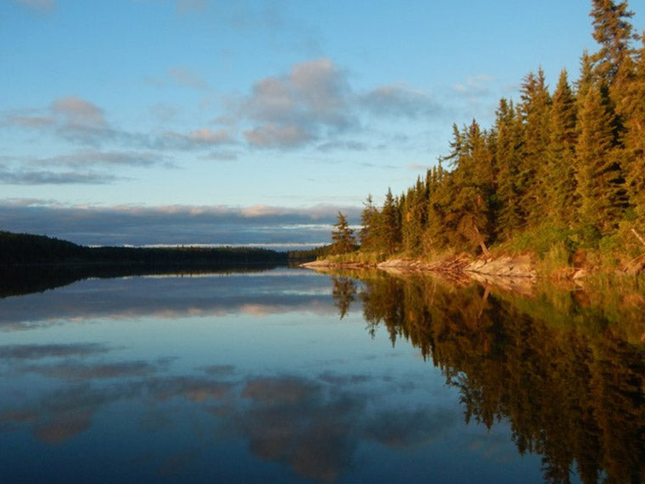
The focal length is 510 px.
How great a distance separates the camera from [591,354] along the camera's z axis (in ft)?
45.5

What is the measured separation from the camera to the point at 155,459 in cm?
737

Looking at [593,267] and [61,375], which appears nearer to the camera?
[61,375]

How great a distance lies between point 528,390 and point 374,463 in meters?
4.77

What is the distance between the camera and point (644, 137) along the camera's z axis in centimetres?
3299

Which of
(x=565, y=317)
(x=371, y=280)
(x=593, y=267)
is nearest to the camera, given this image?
(x=565, y=317)

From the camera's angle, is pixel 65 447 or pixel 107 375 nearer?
pixel 65 447

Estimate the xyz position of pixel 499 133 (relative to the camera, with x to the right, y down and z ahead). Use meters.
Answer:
(25.92, -15.85, 74.90)

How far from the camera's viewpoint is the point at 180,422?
904cm

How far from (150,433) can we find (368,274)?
6186cm

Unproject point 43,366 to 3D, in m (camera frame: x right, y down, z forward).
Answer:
(-7.52, 3.35, 13.62)

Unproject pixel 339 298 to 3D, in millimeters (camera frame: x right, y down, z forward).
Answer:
(1162, 3822, 34736)

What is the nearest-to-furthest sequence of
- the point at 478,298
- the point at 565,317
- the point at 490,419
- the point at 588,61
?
1. the point at 490,419
2. the point at 565,317
3. the point at 478,298
4. the point at 588,61

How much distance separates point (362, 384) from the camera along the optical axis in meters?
11.8

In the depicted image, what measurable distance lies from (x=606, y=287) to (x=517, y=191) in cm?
3551

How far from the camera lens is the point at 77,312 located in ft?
87.7

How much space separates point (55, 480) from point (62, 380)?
5.99 m

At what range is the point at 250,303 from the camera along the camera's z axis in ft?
103

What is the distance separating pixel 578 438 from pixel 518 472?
1.54m

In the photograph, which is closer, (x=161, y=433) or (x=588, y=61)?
(x=161, y=433)

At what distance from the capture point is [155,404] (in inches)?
395

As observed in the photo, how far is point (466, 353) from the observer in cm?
1453

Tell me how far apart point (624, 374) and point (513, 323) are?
26.5 feet
